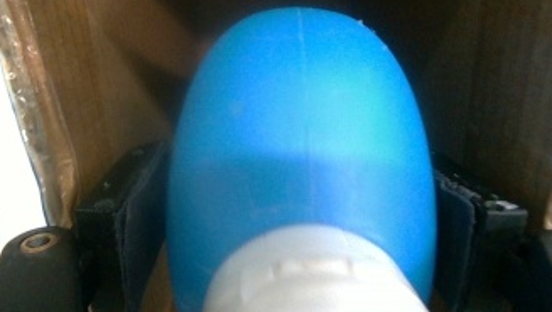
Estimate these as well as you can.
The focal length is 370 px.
<question>Is the surface at (x=461, y=218) nearer the camera than the surface at (x=171, y=71) is?</question>
<answer>Yes</answer>
<question>Depth reading at the surface at (x=471, y=21)? Tell me briefly.</question>
<answer>92 mm, roughly.</answer>
<question>Give me the depth of the box near (x=95, y=64). Answer in a sentence.</question>
<answer>I'd say 83 mm.</answer>
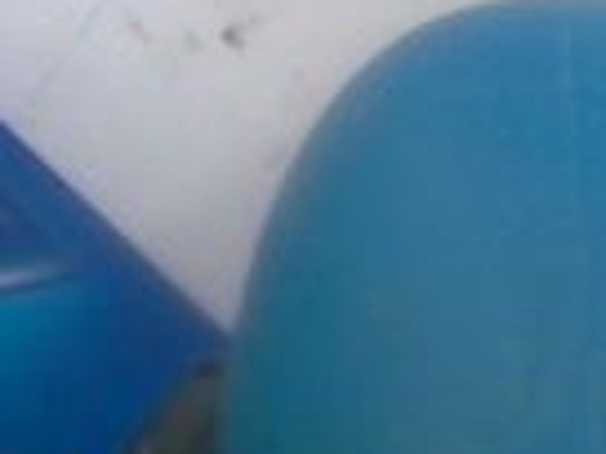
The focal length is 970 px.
<question>Is the bottle near (x=594, y=411) nearer the camera than the surface at (x=287, y=11) is?</question>
<answer>Yes</answer>
<question>Depth reading at the surface at (x=24, y=442)? Tell me briefly.</question>
<answer>223 mm, roughly.</answer>
<question>Give me the depth of the surface at (x=109, y=318). Answer in a sentence.</question>
<answer>I'd say 297 mm.</answer>
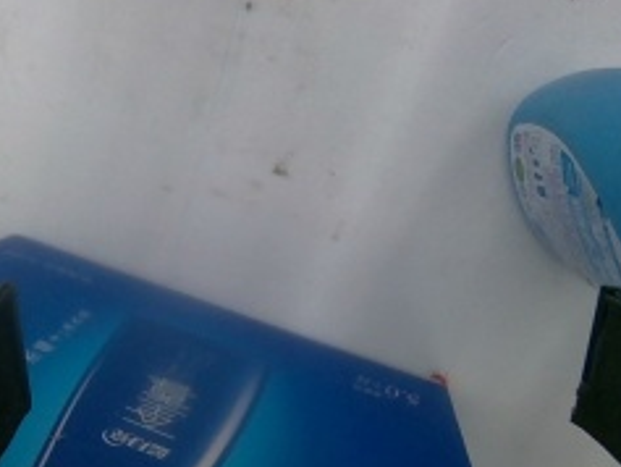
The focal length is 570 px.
<question>Is the surface at (x=140, y=40) nearer the camera than the box near (x=210, y=444) is?</question>
<answer>No</answer>
<question>Depth reading at the surface at (x=305, y=331)? Tell me briefly.</question>
<answer>297 mm, roughly.</answer>
<question>Give me the depth of the surface at (x=389, y=163). Answer in a sentence.</question>
<answer>I'd say 276 mm.</answer>
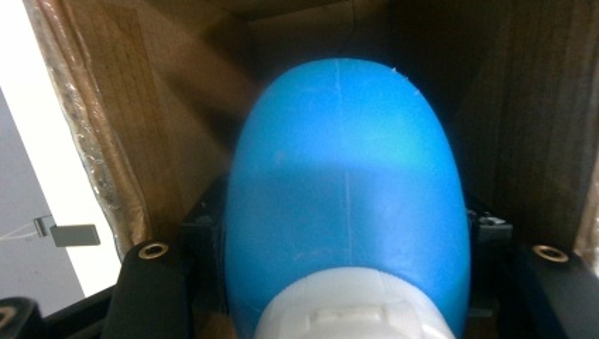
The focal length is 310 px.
<question>Is the surface at (x=529, y=174) nearer the camera than the surface at (x=58, y=243) is?</question>
<answer>Yes</answer>
<question>Depth reading at the tong-held blue bottle near (x=346, y=205)? Tell me briefly.</question>
<answer>69 mm, roughly.</answer>
<question>Give me the depth of the surface at (x=161, y=34). Answer in a sentence.</question>
<answer>I'd say 87 mm.</answer>
